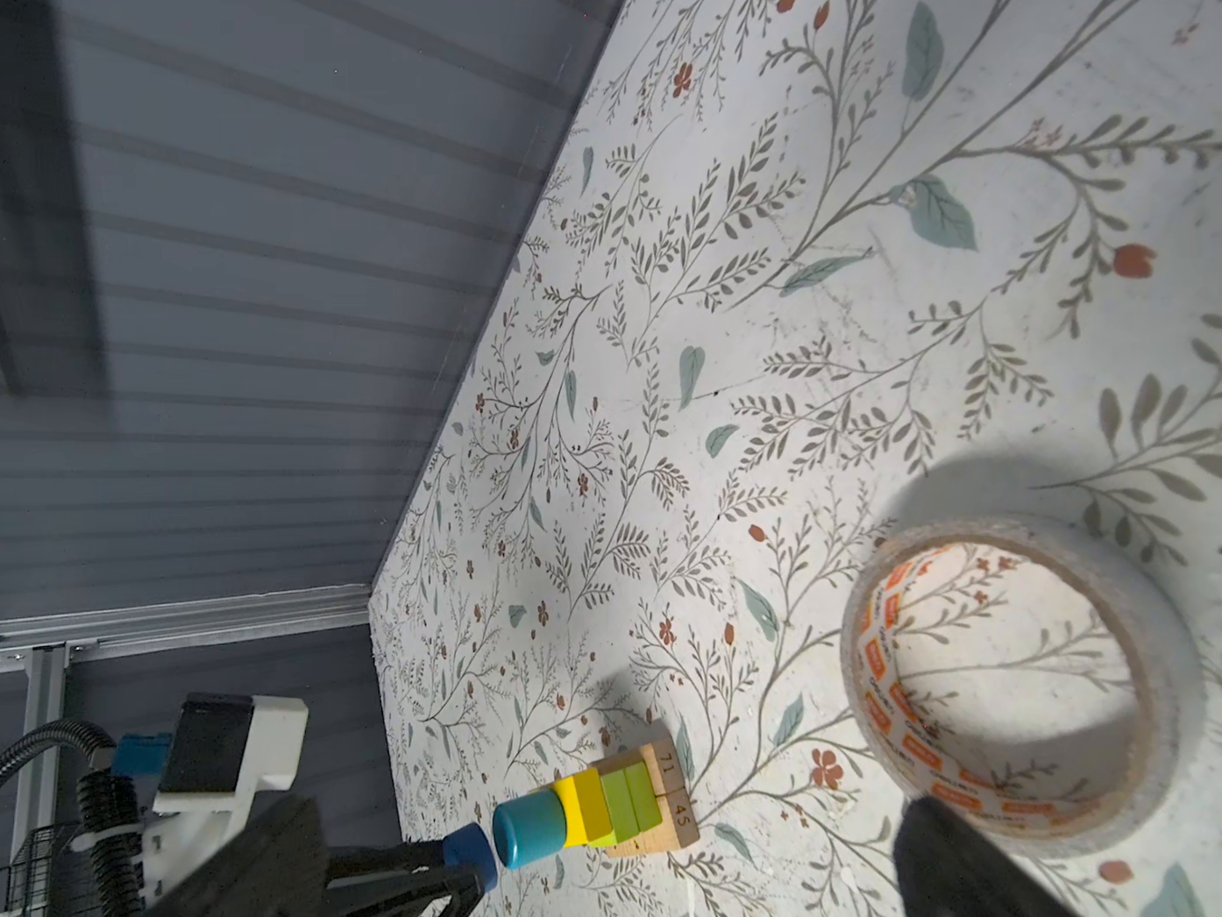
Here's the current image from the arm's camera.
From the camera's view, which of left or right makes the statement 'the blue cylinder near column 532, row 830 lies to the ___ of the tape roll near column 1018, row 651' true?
left
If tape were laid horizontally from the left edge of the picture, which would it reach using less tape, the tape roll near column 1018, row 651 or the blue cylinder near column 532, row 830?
the blue cylinder
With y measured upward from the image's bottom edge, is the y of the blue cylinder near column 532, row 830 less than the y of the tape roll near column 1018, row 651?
yes
